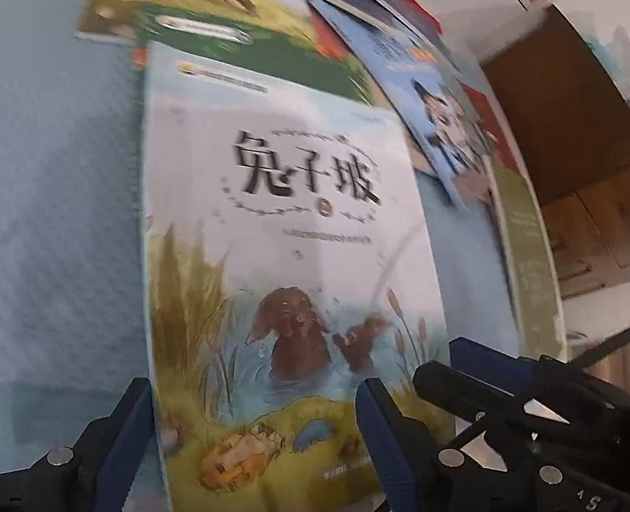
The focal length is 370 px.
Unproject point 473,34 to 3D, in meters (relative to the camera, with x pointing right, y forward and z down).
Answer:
(0.358, 0.626, -0.474)

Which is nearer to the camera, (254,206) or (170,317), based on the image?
(170,317)

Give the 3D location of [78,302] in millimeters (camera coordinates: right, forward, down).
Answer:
(-82, 107, 15)

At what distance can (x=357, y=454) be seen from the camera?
142mm

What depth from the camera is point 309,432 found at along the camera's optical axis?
0.132 m

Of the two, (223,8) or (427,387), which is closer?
(427,387)

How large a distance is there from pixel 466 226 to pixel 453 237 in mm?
30

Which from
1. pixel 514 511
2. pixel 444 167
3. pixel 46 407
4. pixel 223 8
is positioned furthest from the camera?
pixel 444 167

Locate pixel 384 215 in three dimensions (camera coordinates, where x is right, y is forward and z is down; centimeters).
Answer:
(3.7, 19.4, -2.2)

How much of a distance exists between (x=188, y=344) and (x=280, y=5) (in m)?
0.261

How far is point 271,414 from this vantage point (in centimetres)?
12.5

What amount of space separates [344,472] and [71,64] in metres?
0.227

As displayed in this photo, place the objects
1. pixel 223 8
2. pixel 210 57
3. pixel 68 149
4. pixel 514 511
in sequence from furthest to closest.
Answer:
pixel 223 8 → pixel 210 57 → pixel 68 149 → pixel 514 511

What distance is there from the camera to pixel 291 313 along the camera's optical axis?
14.4 centimetres

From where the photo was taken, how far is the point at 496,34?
618 mm

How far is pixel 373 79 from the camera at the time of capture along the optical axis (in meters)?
0.265

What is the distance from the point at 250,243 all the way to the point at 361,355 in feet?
0.228

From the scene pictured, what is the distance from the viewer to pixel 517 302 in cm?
30.3

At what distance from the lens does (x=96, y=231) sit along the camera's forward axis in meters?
0.119

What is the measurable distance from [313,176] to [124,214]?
89 millimetres

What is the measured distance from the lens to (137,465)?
0.077m

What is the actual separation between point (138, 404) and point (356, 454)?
0.320ft

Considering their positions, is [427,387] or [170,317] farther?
[427,387]
